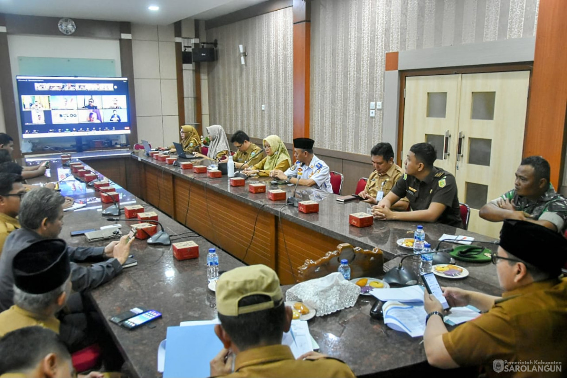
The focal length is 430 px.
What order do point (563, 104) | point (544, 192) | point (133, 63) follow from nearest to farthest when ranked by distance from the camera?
1. point (544, 192)
2. point (563, 104)
3. point (133, 63)

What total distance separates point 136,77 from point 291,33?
330 centimetres

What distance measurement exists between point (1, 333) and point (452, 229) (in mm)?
2261

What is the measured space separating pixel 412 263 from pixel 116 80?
22.9 ft

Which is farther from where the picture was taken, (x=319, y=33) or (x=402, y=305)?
(x=319, y=33)

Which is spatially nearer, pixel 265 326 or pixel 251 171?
pixel 265 326

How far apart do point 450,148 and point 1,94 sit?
271 inches

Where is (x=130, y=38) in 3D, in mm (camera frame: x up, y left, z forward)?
(2737, 2775, 7848)

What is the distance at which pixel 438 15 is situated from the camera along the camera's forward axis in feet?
14.4

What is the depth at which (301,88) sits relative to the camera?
20.7 ft

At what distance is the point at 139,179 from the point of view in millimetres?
6504

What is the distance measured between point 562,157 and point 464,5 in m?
1.72

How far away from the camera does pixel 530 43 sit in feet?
11.9

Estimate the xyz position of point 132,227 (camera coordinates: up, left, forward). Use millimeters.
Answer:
(-230, 900, 2576)

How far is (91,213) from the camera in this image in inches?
123

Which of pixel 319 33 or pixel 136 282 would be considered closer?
pixel 136 282

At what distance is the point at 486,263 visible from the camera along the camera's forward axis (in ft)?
6.76

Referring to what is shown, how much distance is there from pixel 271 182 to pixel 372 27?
248cm

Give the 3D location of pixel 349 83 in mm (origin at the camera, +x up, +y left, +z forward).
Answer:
(1357, -856, 5578)

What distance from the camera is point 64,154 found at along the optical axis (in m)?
6.26

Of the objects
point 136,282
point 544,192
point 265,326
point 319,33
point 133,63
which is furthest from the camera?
point 133,63

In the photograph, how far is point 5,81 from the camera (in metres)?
6.98

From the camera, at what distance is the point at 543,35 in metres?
3.54
